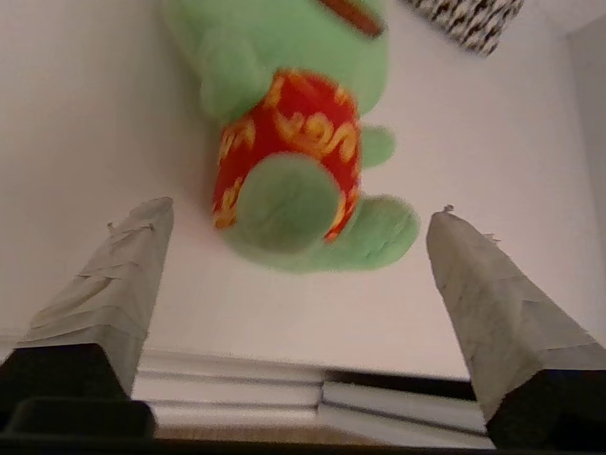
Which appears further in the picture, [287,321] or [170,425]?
[170,425]

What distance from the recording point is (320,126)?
16.9cm

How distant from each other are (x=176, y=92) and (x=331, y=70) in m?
0.08

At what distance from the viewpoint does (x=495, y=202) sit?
0.40 metres

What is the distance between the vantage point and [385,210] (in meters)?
0.21

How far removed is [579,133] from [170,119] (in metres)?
0.57

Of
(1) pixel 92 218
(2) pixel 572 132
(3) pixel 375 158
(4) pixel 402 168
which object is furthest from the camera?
(2) pixel 572 132

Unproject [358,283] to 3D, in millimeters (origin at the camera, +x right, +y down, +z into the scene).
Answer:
(34, 36, 263)

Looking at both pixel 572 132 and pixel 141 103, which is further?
pixel 572 132

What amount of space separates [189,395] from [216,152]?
0.51 metres

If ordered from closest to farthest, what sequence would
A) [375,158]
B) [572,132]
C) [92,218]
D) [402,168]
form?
[92,218]
[375,158]
[402,168]
[572,132]

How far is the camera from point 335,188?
16.3 cm

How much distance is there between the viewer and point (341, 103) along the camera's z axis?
0.18 m

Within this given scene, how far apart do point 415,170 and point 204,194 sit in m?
0.19

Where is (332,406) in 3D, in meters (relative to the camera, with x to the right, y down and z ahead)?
(0.052, 0.327, 0.746)

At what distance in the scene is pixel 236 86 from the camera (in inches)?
6.63

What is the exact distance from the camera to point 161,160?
19.8 centimetres

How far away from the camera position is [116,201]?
179mm

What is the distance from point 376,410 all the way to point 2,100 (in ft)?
2.16

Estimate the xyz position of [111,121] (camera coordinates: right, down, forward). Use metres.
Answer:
(-0.091, -0.050, 0.187)

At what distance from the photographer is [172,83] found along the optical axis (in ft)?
0.70

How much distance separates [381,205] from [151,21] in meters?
0.16

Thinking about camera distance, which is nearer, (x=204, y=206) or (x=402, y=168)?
(x=204, y=206)
